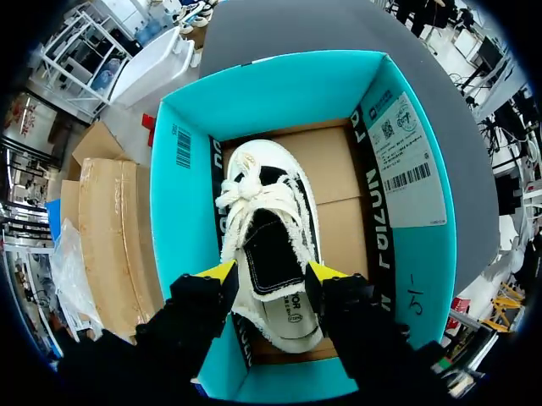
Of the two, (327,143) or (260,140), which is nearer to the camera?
(260,140)

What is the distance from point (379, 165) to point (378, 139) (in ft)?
0.094

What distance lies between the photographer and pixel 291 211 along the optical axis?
13.9 centimetres

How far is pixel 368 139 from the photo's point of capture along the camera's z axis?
180mm

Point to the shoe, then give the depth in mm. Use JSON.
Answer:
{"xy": [269, 244], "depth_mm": 143}

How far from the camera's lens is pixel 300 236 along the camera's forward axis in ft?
0.433

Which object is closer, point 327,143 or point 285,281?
point 285,281

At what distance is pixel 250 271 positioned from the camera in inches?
5.50

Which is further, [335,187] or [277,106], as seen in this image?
[335,187]

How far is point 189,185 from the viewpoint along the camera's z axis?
15.8 cm

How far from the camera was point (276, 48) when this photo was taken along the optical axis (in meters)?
0.289

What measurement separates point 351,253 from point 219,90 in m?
0.243

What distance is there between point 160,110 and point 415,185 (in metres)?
0.233

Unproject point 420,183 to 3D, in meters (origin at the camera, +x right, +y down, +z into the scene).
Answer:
(0.120, -0.012, 0.109)

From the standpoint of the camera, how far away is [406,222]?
0.430 ft

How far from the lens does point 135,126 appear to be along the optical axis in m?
1.099

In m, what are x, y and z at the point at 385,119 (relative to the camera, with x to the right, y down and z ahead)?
(0.111, -0.078, 0.138)

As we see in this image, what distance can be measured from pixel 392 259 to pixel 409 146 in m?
0.119

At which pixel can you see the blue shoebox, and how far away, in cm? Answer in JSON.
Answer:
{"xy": [181, 219], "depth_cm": 14.0}
